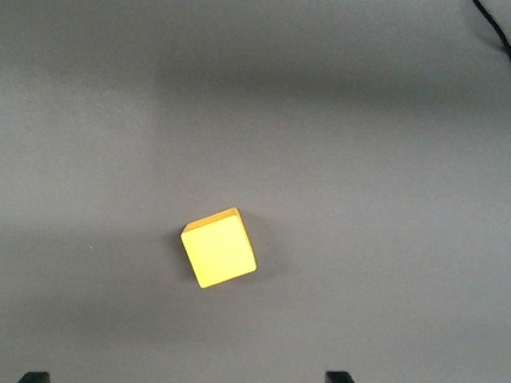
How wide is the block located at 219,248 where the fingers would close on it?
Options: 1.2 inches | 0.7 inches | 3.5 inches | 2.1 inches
2.1 inches
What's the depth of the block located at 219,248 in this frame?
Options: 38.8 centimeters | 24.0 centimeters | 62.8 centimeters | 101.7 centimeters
38.8 centimeters
